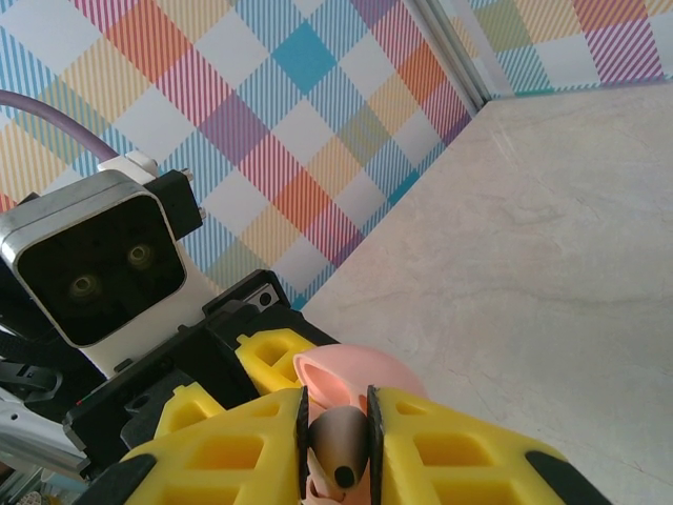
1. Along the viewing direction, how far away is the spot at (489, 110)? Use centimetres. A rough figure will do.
79 cm or so.
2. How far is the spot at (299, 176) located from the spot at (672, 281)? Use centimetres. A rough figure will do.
Roughly 56 cm in a straight line.
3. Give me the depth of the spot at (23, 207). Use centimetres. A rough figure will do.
Depth: 12 cm.
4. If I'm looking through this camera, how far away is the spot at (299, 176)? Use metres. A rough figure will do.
0.76 m from the camera.
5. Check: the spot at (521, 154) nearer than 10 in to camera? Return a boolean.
false
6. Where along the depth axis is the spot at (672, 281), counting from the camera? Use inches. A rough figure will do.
Its depth is about 15 in.
